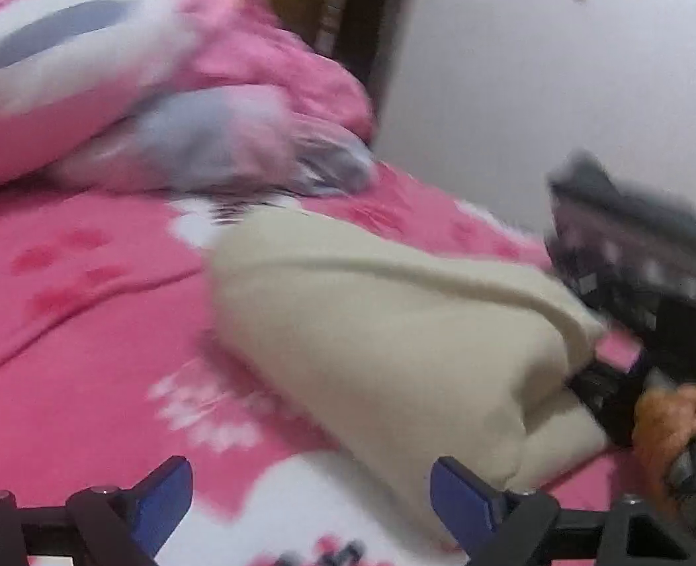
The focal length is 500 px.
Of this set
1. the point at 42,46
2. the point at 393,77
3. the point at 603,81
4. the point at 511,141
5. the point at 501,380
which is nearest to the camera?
the point at 501,380

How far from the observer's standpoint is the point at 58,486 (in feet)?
0.595

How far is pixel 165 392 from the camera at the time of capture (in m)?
0.268

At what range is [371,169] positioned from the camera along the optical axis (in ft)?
2.874

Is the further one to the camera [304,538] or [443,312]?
[443,312]

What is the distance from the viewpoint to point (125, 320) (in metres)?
0.331

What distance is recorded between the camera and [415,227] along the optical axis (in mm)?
744

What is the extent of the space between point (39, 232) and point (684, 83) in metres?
1.688

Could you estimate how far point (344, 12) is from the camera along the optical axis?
2.916 metres

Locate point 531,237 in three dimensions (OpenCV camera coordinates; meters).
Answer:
(0.350, -0.093, 0.900)

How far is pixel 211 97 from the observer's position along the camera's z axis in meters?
0.611

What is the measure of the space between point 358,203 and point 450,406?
590 mm

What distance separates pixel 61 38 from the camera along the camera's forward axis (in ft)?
1.433

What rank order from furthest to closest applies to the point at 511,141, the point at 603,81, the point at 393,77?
the point at 393,77
the point at 511,141
the point at 603,81

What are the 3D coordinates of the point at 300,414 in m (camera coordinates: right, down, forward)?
(-0.028, 0.077, 0.283)

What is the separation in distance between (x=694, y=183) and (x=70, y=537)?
5.444 ft

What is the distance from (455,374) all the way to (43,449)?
0.678 feet

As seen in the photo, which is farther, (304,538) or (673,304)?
(673,304)

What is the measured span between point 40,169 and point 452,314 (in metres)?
0.525

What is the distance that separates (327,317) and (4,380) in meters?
0.194

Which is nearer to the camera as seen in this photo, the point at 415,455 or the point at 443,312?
the point at 415,455

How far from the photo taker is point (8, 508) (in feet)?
0.236

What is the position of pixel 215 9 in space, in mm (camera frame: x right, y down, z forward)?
(-208, -465, 716)
